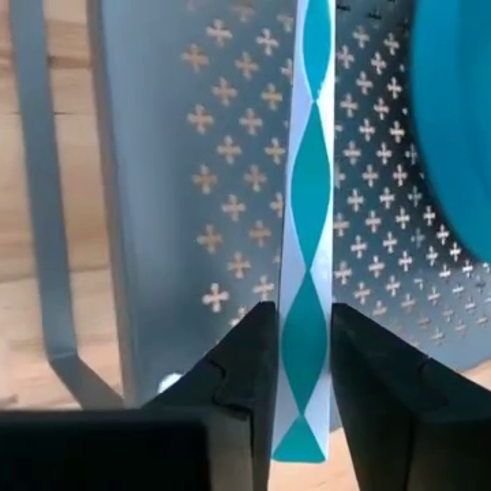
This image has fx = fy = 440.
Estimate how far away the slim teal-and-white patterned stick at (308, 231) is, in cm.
10.3
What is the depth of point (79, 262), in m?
0.242
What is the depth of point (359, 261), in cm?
14.9
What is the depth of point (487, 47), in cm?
11.7
